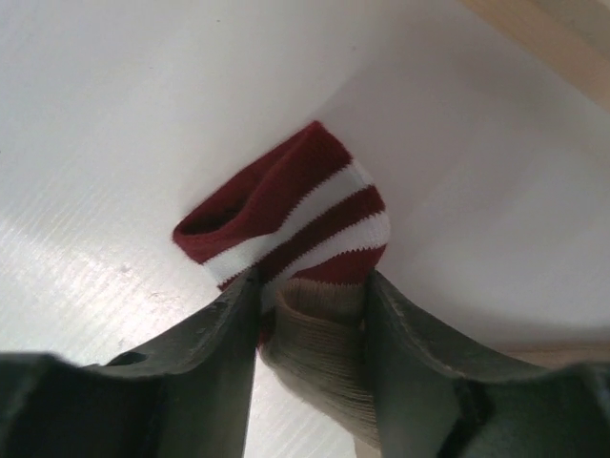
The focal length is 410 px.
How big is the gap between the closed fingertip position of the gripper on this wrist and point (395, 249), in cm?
3.2

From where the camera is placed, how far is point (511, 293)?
15.9 centimetres

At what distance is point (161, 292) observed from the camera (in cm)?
15.1

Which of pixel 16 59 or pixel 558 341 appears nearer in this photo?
pixel 16 59

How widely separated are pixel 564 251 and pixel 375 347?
10.0cm

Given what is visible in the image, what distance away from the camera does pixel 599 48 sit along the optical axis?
5.21 inches

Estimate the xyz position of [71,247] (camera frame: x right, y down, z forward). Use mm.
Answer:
(-82, 6, 145)

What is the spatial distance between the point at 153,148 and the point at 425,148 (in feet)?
0.305

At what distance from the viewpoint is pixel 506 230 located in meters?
0.152

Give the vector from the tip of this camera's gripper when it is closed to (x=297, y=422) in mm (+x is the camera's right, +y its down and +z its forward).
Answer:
(-6, 62, 19)

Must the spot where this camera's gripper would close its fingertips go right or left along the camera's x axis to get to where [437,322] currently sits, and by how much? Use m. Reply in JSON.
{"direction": "right", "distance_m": 0.028}

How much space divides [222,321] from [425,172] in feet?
0.295

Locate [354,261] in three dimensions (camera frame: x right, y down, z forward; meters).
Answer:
(0.017, 0.011, 0.138)

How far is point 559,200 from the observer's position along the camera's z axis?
15.1cm

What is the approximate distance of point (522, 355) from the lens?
0.163 m

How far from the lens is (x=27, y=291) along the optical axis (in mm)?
148

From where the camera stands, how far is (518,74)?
0.456 ft

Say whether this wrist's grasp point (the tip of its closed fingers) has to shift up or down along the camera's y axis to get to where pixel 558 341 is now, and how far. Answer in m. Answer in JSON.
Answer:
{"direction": "down", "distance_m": 0.029}

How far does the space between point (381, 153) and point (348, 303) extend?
53mm

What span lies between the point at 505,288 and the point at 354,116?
3.52 inches

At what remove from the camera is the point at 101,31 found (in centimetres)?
12.9

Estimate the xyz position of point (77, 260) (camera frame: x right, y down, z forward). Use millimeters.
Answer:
(-80, 11, 147)

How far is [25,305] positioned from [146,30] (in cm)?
10.5
